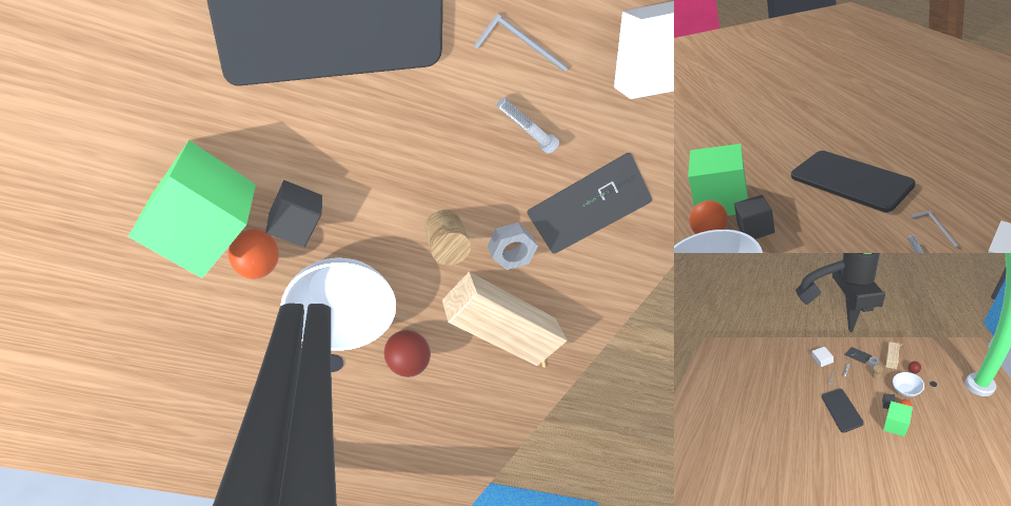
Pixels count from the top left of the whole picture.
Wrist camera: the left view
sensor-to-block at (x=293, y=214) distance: 38.7 centimeters
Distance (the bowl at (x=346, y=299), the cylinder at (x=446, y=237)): 11.6 centimeters
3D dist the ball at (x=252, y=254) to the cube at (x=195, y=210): 6.4 centimeters
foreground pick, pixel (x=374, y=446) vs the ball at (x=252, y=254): The ball at (x=252, y=254)
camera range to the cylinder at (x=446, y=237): 39.9 centimeters
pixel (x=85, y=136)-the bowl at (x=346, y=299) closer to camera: Pixel (x=85, y=136)
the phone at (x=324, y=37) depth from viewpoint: 33.9 centimeters
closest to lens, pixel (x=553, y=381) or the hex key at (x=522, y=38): The hex key at (x=522, y=38)
